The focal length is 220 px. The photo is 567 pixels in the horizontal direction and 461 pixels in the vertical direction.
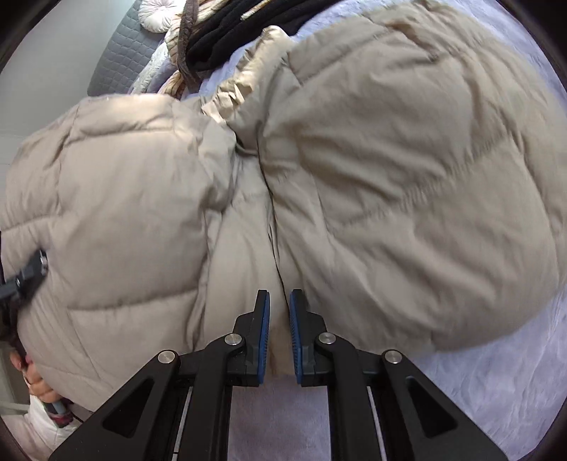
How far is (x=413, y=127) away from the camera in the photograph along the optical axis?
84mm

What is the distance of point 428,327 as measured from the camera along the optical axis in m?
0.078

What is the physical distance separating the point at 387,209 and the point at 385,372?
78 mm

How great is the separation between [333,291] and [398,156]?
0.078m

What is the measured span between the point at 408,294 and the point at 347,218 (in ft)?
0.171

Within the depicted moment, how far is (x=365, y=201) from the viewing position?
0.108 meters

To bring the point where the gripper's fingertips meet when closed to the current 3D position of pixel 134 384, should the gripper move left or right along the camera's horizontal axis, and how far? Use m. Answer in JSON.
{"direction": "left", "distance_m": 0.042}

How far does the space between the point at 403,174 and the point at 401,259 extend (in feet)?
0.140

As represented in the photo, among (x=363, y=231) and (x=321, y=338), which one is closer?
(x=321, y=338)

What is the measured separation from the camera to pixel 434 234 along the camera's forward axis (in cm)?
8.0

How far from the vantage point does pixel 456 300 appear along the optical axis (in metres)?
0.071

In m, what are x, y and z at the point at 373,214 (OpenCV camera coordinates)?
(0.049, -0.014, 0.104)

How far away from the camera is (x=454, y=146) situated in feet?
0.244

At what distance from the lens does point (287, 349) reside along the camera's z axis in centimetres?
11.4

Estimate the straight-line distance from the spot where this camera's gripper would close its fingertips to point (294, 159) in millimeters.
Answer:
96

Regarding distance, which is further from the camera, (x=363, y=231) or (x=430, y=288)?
(x=363, y=231)

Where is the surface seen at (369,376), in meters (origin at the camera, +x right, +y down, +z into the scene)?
(0.027, 0.041, 0.052)

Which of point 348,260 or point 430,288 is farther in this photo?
point 348,260

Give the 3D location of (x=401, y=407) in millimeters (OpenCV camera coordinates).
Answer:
(30, 41, 35)

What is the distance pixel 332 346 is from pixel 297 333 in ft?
0.049

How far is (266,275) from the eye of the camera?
132 mm

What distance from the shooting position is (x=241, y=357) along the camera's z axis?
2.41 inches

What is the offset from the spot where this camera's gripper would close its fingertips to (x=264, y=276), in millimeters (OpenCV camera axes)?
(-10, -15, 3)
